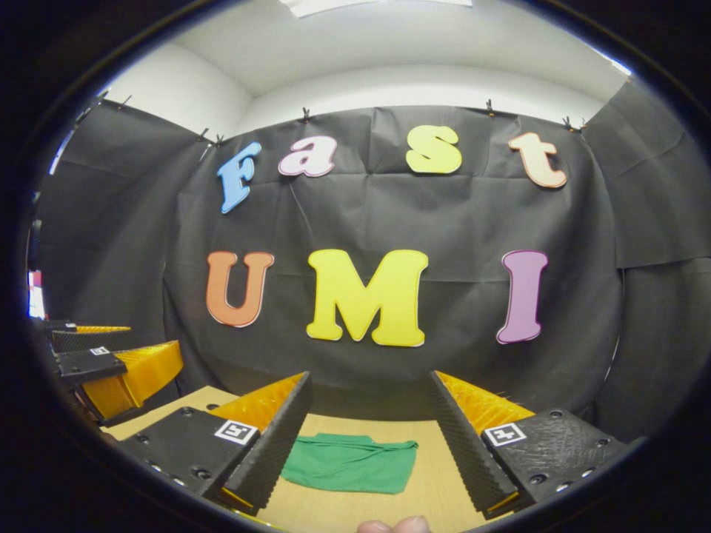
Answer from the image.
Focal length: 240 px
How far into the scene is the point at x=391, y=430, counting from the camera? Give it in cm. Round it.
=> 60 cm or so.
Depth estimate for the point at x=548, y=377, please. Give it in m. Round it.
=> 0.49 m or so.
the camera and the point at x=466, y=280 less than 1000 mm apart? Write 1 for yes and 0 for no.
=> 1
